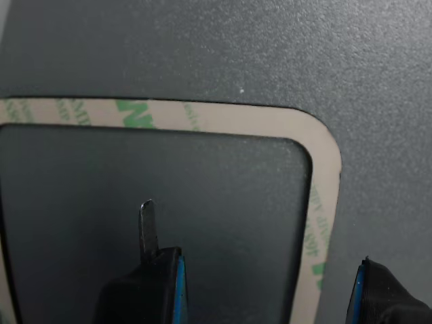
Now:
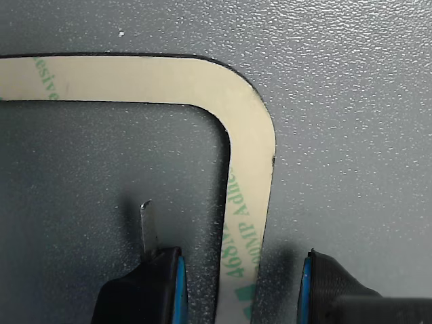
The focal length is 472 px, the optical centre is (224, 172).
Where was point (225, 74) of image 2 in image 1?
[310, 119]
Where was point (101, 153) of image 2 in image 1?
[225, 169]
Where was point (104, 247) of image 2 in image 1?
[221, 236]
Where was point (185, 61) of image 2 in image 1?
[284, 110]
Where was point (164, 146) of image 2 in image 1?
[269, 165]
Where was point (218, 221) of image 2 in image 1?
[302, 218]
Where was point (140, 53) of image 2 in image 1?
[255, 104]
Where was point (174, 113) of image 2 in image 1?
[276, 144]
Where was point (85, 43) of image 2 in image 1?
[218, 94]
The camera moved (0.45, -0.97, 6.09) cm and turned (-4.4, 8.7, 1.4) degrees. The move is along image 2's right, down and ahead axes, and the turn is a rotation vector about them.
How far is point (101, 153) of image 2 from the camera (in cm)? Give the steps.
In image 1: (225, 169)
Lens distortion: too large to triangulate
Depth ≈ 11.5 cm
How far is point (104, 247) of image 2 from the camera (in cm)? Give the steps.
In image 1: (221, 236)
Lens distortion: too large to triangulate
Depth ≈ 12.8 cm
